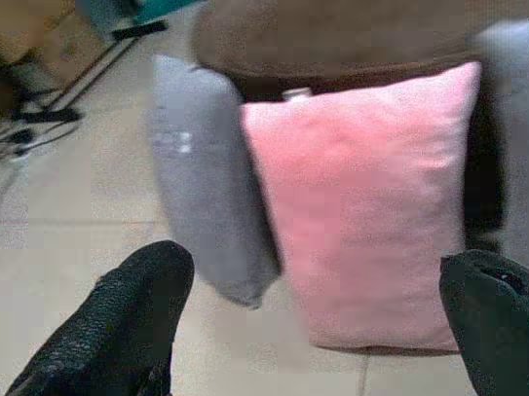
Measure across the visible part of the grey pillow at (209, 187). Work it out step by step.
Real size ≈ 42.5 cm
Edges: (181, 62), (236, 302)
Size in the image = sqrt((236 - 181)^2 + (302 - 62)^2) = 246 px
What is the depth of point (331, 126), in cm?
44.9
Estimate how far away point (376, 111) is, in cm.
42.9
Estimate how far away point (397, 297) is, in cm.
52.6
